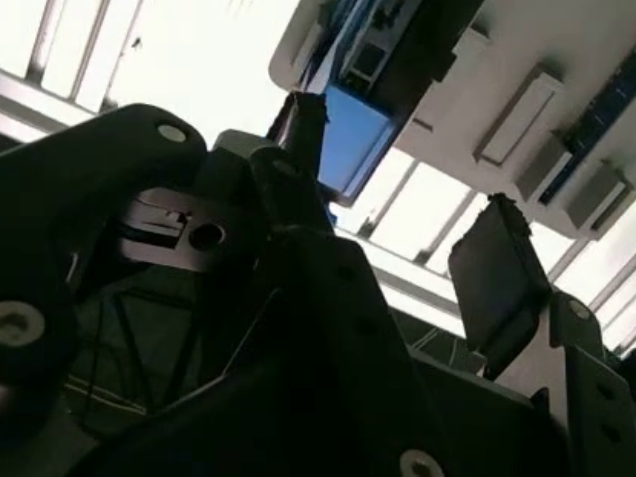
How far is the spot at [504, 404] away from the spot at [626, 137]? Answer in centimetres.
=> 28
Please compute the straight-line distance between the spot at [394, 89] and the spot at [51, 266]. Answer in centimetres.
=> 11
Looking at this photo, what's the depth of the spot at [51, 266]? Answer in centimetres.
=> 7
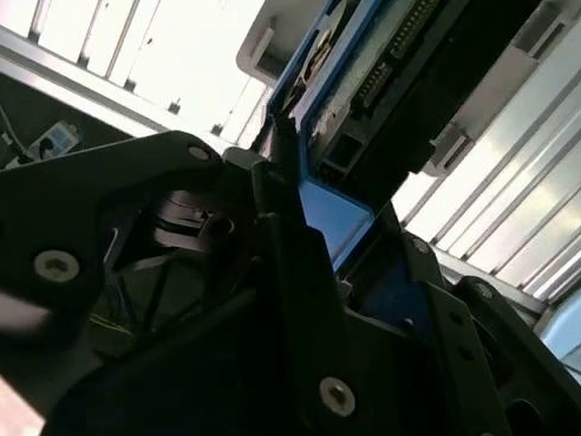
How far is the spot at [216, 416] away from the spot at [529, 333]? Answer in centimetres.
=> 8
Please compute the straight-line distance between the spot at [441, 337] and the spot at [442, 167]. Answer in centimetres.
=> 32
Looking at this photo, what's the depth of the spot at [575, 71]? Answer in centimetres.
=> 38
